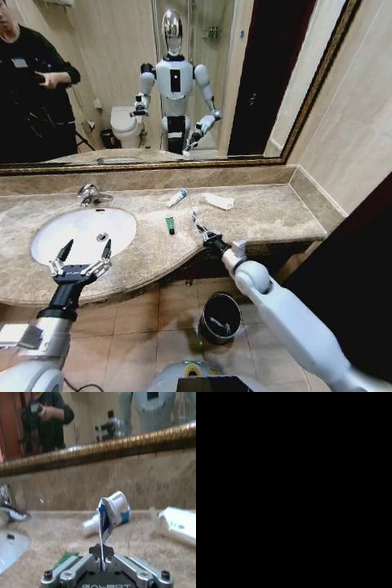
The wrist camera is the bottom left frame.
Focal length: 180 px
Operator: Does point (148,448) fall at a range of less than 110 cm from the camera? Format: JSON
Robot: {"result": true}
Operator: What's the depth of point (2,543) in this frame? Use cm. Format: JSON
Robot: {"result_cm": 61.7}
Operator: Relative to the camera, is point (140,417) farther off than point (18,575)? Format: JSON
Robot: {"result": true}
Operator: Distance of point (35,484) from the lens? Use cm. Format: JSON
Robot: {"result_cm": 72.5}
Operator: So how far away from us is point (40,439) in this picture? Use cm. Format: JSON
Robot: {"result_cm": 164.8}
